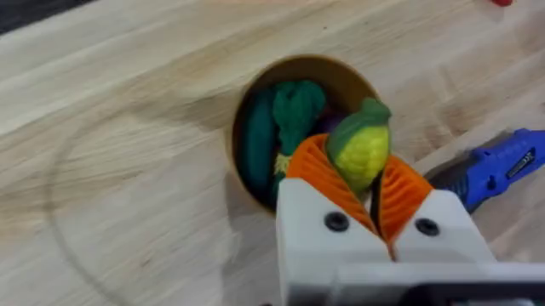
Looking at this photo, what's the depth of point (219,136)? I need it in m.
0.349
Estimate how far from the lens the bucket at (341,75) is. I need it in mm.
299
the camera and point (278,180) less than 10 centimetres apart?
nope
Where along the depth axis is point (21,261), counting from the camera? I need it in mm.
293
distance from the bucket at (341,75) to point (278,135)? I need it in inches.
3.5
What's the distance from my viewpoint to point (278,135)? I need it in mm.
274
